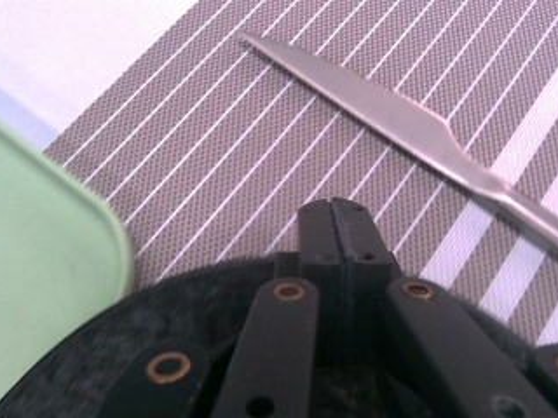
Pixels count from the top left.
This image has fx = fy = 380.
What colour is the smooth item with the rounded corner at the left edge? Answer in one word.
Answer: Green
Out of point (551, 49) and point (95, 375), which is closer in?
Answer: point (95, 375)
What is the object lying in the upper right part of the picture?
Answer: A metal knife
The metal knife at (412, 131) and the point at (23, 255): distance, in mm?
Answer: about 160mm
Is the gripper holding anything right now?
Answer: No, its fingers are closed together with nothing visible between them.
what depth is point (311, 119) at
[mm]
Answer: about 160mm
